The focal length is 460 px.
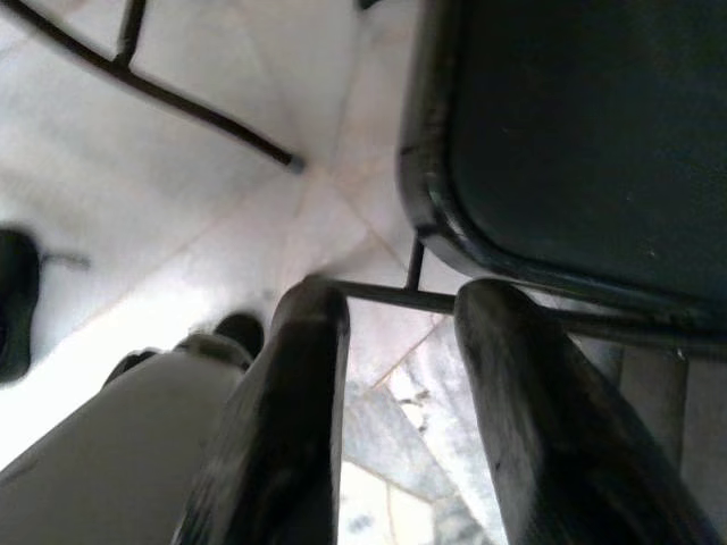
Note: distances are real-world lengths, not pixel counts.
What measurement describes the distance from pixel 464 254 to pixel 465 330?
163mm

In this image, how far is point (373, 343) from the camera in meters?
0.635

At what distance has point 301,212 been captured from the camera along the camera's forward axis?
0.608m

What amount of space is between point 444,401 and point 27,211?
0.594 m

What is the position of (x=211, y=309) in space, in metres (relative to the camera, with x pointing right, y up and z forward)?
(-0.195, -0.054, 0.593)

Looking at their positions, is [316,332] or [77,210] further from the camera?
[77,210]

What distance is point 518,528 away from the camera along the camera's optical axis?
6.8 cm

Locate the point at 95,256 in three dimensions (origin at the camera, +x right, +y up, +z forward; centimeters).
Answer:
(-33.3, 1.4, 57.1)

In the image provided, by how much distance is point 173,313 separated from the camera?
58.6cm

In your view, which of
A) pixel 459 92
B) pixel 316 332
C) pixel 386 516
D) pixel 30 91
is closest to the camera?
pixel 316 332

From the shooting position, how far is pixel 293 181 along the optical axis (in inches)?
23.83

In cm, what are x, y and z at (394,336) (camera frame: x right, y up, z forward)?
(4.3, -9.6, 63.8)

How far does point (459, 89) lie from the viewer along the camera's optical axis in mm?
244

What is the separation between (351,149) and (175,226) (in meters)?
0.249

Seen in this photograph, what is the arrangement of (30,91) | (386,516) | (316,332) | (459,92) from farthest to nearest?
(386,516) > (30,91) > (459,92) > (316,332)

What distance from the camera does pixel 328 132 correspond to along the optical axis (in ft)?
2.005

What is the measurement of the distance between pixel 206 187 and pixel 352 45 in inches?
10.68

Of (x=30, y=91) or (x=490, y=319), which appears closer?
(x=490, y=319)

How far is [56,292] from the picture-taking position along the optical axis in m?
0.564

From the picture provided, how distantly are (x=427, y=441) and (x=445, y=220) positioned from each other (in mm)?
497

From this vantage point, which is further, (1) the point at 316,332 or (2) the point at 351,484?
(2) the point at 351,484

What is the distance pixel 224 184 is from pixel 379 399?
0.357 meters

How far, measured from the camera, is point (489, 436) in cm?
8.0
